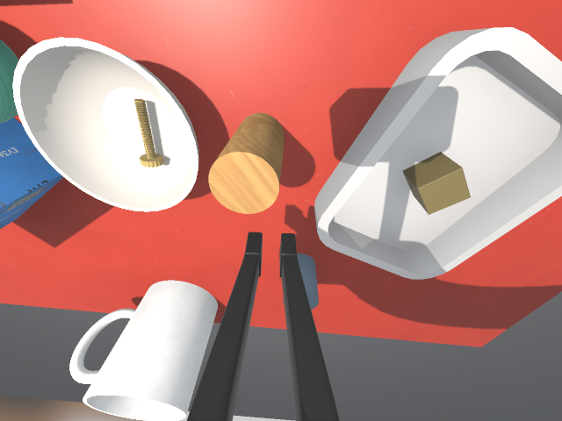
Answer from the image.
the bolt near <150, 155> distance to camera = 152 mm
farther target (the tray near <462, 123>, the mug near <151, 354>) = the mug
camera-nearest of the cylinder near <249, 166> and the cube near <437, 182> = the cylinder
the bowl near <103, 124> depth from viewpoint = 149 mm
viewer distance to the spot at pixel <189, 21> = 119 mm
camera depth of the spot at pixel <226, 210> = 193 mm
the spot at pixel <361, 188> camera range = 170 mm
